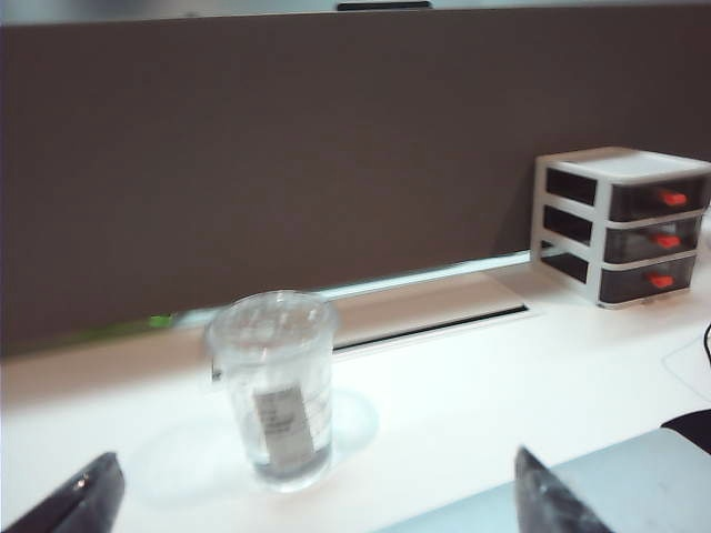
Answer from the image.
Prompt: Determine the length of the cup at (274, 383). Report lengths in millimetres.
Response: 134 mm

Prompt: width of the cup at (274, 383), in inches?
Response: 2.9 in

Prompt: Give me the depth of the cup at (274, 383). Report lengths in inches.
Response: 13.0 in

